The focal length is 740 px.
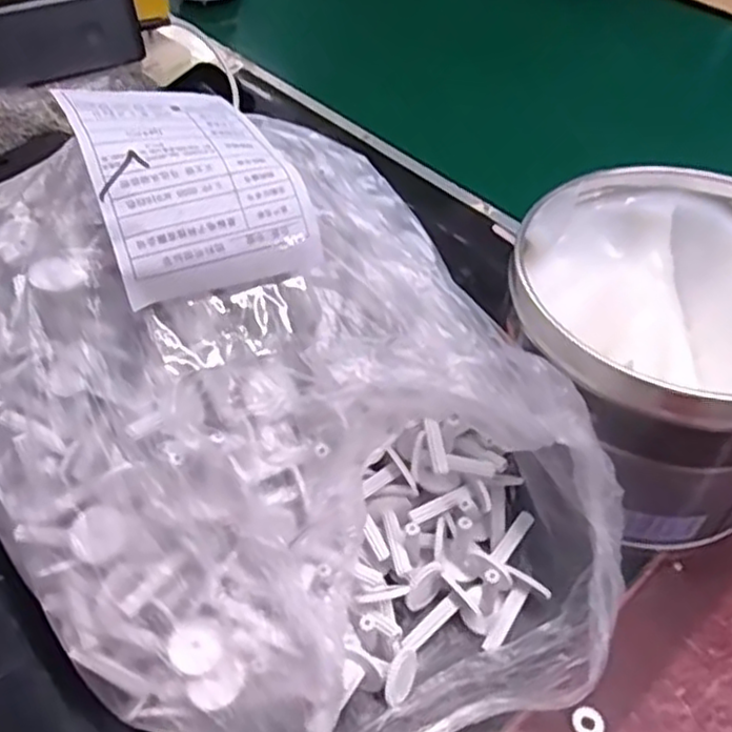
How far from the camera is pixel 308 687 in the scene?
0.26 metres

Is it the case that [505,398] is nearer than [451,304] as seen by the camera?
Yes

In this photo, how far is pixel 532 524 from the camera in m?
0.32

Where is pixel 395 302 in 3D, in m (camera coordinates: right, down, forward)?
(0.011, -0.024, 0.280)

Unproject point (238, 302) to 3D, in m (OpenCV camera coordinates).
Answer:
(-0.047, -0.024, 0.269)

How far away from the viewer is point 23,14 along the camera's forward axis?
0.43m

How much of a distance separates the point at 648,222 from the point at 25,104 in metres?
0.36

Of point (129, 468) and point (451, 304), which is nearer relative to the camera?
point (129, 468)

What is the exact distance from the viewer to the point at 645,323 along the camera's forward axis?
317 mm

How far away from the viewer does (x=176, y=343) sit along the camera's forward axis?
26.2cm

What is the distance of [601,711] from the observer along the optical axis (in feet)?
0.92

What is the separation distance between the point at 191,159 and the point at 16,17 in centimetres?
26.4

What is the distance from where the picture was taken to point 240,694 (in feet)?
0.82

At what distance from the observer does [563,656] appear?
0.27 metres

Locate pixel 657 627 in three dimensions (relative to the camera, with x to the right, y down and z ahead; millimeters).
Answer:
(112, 100, 298)

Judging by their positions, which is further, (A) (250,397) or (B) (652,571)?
(B) (652,571)

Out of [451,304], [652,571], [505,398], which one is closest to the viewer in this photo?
[505,398]

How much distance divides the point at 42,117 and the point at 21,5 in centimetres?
7.1

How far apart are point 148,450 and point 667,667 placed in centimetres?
20.7

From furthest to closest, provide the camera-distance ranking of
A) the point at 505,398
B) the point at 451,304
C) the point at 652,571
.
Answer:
the point at 652,571 > the point at 451,304 > the point at 505,398

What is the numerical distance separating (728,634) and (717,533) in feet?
0.14

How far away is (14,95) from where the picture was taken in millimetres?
444

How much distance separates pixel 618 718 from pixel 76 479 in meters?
0.21
